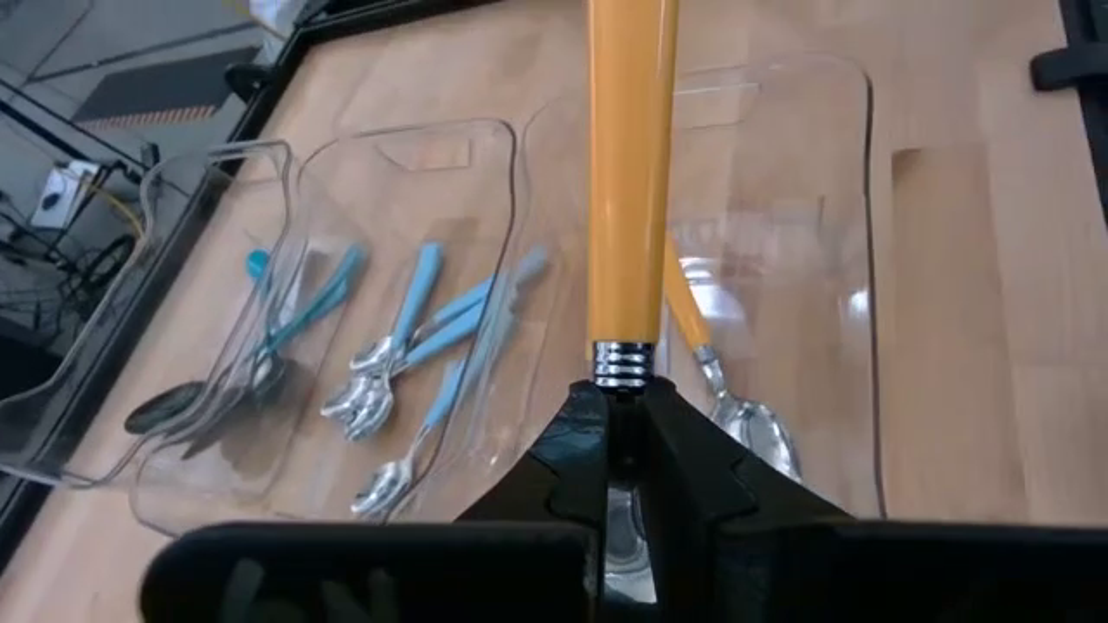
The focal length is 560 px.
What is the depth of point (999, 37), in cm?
35.3
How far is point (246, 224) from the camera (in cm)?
56.9
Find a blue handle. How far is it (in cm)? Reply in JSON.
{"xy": [459, 329], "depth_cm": 38.5}
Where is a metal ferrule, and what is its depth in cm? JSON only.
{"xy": [620, 360], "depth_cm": 10.8}
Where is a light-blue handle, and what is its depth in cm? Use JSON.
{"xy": [428, 265], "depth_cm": 42.8}
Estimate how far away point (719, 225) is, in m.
0.363
